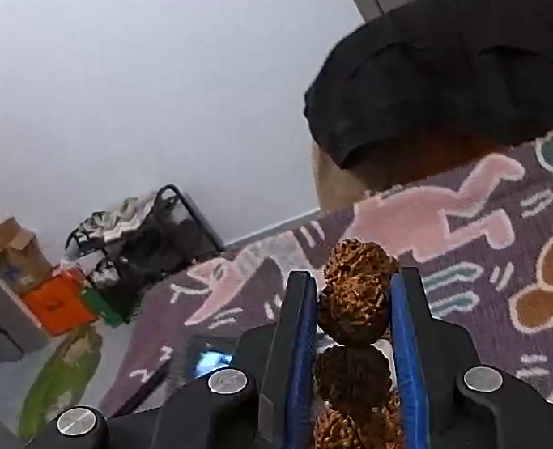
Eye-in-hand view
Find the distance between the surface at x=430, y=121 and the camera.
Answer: approximately 71.0 centimeters
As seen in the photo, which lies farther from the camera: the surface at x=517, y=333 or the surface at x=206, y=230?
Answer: the surface at x=206, y=230
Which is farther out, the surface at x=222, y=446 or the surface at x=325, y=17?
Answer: the surface at x=325, y=17
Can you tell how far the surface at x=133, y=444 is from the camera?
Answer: approximately 7.5 centimeters
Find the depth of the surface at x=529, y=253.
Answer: approximately 42.4 centimeters
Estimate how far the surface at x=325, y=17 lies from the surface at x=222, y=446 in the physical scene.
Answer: approximately 176.6 centimeters
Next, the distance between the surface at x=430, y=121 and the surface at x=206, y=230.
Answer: approximately 166.3 centimeters
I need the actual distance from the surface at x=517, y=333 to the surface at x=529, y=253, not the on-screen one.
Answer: approximately 9.3 centimeters
